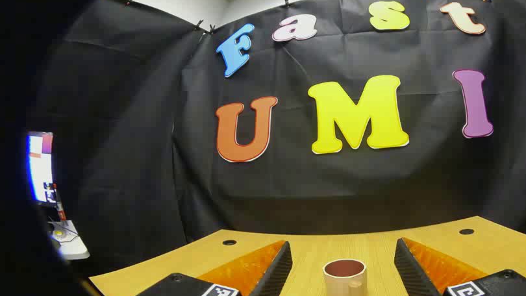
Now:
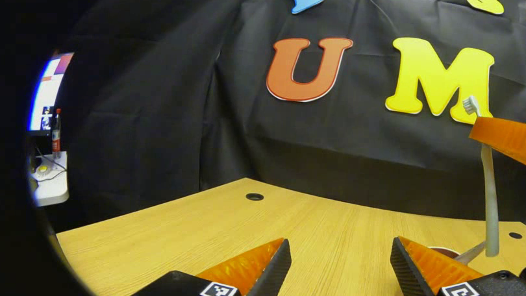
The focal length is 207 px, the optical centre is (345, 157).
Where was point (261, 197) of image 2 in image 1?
[234, 242]
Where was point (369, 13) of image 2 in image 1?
[286, 66]
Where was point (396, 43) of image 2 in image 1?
[310, 91]
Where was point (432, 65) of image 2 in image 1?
[344, 104]
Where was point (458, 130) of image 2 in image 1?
[377, 156]
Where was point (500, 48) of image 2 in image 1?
[408, 64]
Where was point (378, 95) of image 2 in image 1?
[305, 143]
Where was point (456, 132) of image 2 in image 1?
[376, 158]
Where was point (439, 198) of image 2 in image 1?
[382, 217]
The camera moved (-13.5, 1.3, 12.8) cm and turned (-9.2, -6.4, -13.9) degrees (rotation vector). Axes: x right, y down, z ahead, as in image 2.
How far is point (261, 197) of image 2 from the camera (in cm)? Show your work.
Match in image 1: (234, 242)
Lens distortion: too large to triangulate
Depth ≈ 52.7 cm
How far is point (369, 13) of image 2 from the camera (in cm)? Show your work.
Match in image 1: (286, 66)
Lens distortion: too large to triangulate
Depth ≈ 59.3 cm
